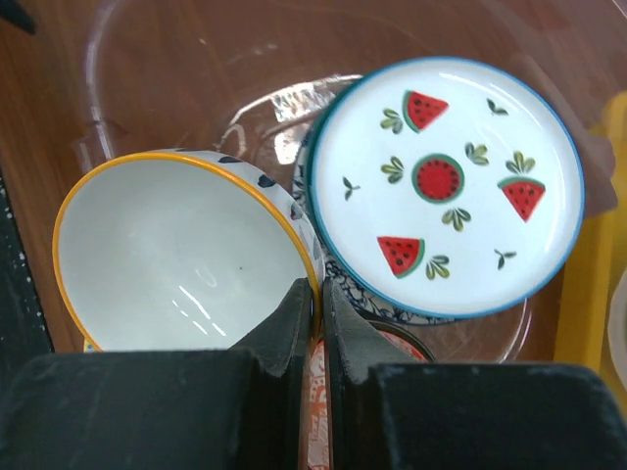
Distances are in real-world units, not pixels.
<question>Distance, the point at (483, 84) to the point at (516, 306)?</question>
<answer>About 7.9 in</answer>
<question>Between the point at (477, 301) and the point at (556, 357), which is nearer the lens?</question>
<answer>The point at (477, 301)</answer>
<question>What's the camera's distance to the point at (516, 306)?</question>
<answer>About 14.1 in</answer>
